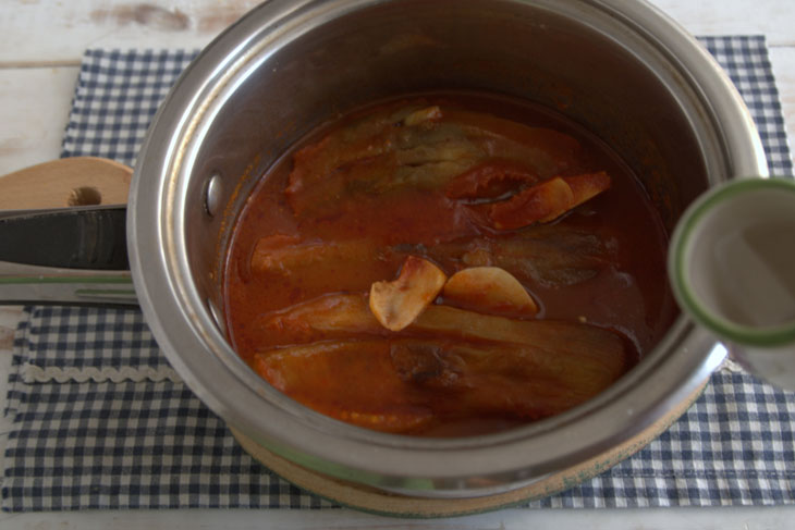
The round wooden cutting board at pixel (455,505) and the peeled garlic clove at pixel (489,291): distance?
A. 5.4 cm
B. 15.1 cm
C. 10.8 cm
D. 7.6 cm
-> D. 7.6 cm
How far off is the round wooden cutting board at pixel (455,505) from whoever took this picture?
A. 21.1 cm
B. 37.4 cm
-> B. 37.4 cm
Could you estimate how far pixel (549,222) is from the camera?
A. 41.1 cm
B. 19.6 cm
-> A. 41.1 cm
